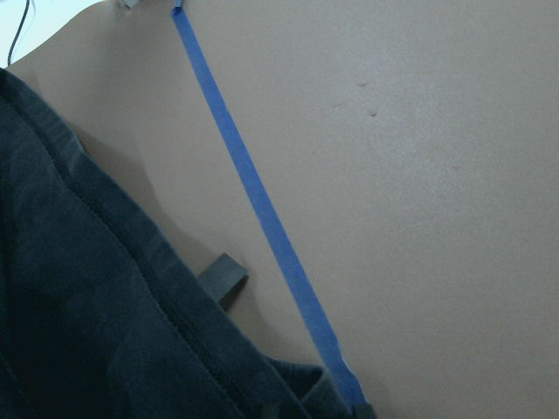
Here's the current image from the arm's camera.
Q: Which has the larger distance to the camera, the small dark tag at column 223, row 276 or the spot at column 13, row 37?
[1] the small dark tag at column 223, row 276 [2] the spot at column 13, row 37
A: [2]
